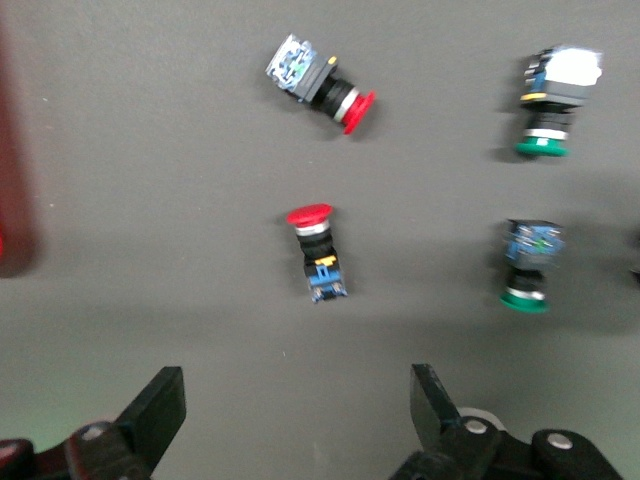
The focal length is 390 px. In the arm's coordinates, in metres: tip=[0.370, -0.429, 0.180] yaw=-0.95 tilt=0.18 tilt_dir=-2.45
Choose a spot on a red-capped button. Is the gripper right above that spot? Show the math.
Red-capped button: at (317, 251)
Going straight down, the gripper lands at: (307, 268)
Offset right in the image ≈ 0.008 m
Offset up in the image ≈ 0.014 m
Image right, in the arm's axes = (cos(yaw), sin(yaw)) = (cos(-0.95), sin(-0.95)) = (0.582, -0.813)
Image up, in the arm's axes = (-sin(yaw), cos(yaw)) = (0.813, 0.582)
Move = offset right * image right + offset up * image up = 0.008 * (0.582, -0.813) + 0.014 * (0.813, 0.582) = (0.016, 0.002) m
Goal = tip + move = (0.370, -0.429) + (0.016, 0.002) = (0.386, -0.427) m
Length of the move = sqrt(0.016^2 + 0.002^2) = 0.016 m
Lined up (within 0.02 m)? 0.016 < 0.02, so yes
